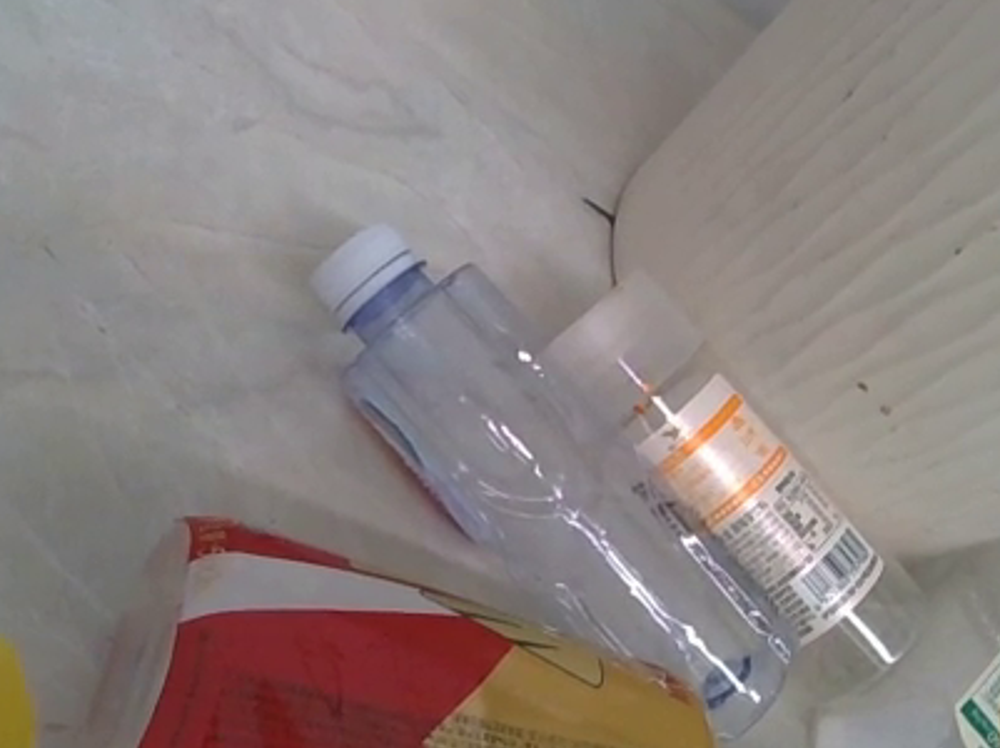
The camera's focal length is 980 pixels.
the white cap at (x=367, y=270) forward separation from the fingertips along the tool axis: 198 millimeters.
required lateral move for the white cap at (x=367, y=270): Left.
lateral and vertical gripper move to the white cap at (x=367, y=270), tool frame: Left: 42 millimeters / down: 42 millimeters.
